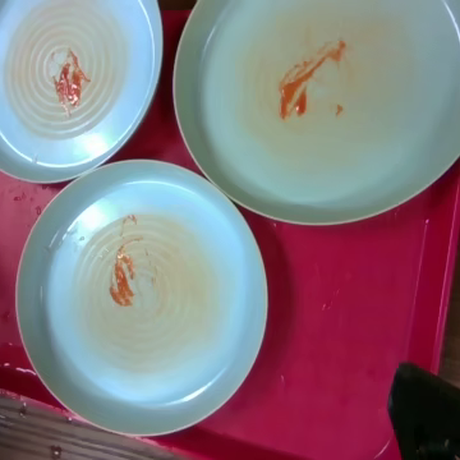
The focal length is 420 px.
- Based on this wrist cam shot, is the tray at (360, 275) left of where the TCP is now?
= No
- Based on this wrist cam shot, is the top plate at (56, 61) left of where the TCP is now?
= Yes
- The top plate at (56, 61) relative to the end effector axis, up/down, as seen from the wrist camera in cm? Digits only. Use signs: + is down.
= -5.6
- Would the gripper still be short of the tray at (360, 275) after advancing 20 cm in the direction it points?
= No
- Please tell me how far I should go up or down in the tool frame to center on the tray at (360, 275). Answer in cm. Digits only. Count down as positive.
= 6.2
